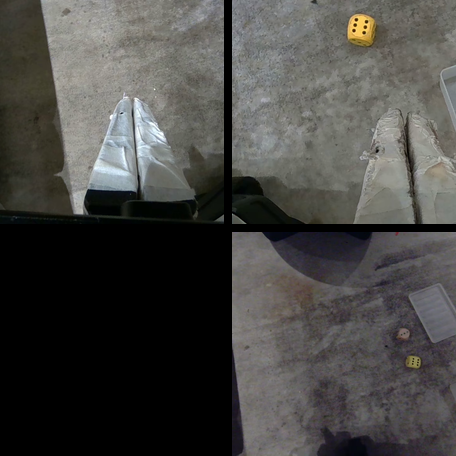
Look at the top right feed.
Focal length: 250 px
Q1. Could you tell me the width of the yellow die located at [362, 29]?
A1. 2.2 inches

